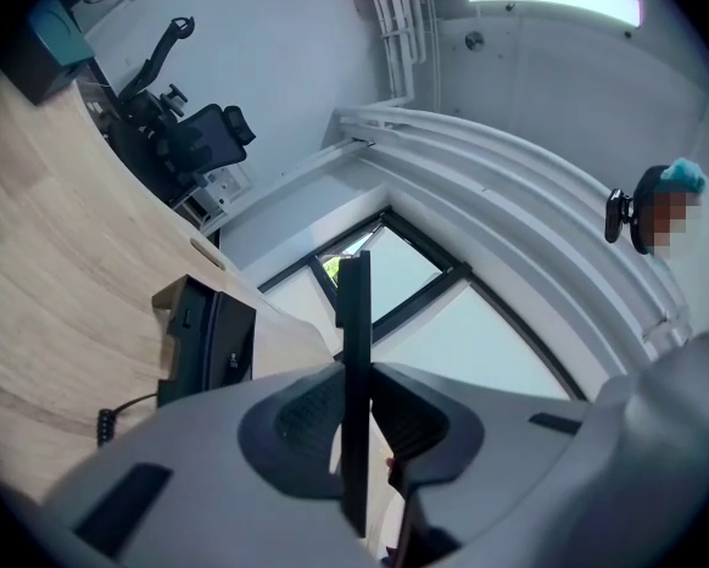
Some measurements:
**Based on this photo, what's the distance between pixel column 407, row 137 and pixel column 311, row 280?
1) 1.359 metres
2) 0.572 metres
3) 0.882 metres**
1) 1.359 metres

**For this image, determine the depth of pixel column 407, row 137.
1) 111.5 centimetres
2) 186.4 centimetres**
1) 111.5 centimetres

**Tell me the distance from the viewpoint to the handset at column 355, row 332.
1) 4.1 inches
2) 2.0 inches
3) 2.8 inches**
1) 4.1 inches

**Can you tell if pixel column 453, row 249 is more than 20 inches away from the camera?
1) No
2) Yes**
2) Yes

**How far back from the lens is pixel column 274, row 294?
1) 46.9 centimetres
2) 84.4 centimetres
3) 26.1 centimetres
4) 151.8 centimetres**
4) 151.8 centimetres

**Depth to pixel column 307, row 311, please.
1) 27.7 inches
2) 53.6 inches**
2) 53.6 inches

